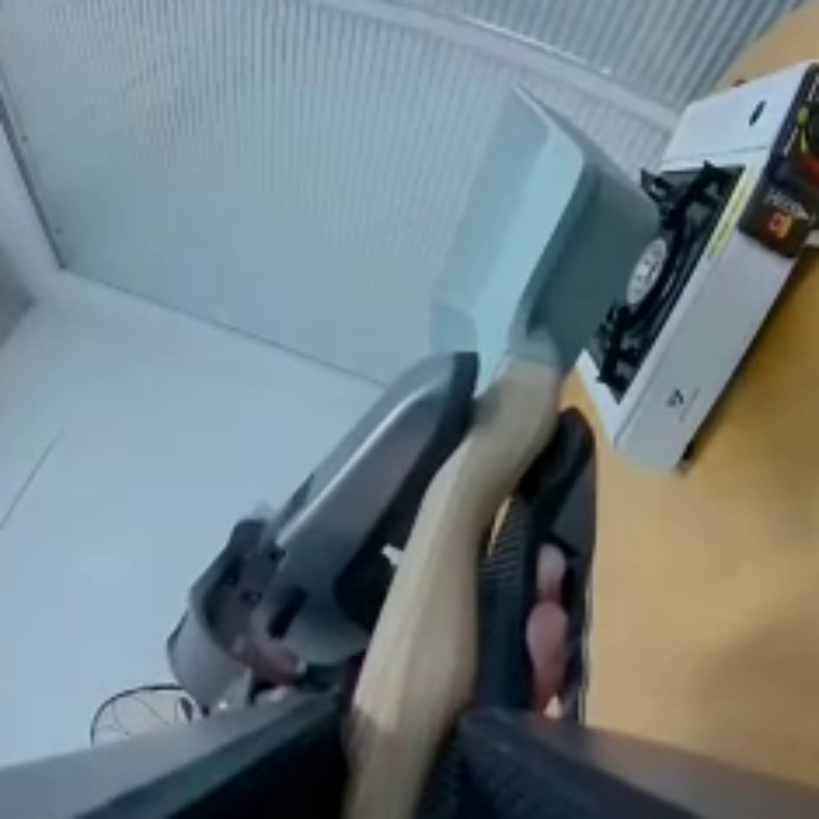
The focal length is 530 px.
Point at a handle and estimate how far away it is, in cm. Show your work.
Position in the image: (419, 674)
Edge pixels: (366, 661), (471, 688)
Span in the image = √((471 - 366)² + (688 - 661)²) = 108 px
Real span ≈ 2.3 cm
Distance from the camera = focal length · real span / span in the image = 530 · 2.3 / 108 = 11.3 cm
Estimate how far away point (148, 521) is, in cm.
146.5
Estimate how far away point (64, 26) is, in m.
0.88
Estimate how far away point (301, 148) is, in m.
1.02
